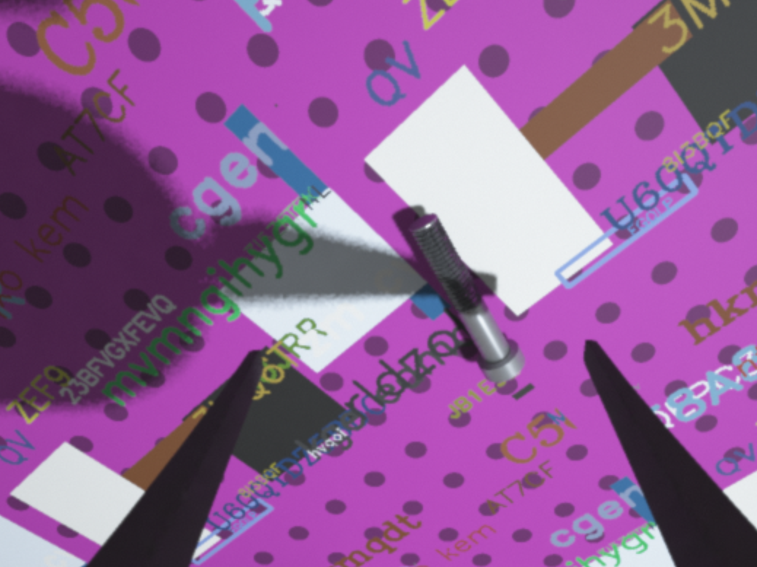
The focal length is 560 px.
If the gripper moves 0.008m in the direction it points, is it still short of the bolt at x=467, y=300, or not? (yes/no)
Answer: Yes
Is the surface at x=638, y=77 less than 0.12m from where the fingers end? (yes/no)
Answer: Yes
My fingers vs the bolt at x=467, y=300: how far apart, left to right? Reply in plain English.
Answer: 0.012m to the right.
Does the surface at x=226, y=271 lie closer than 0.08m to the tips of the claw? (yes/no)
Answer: Yes
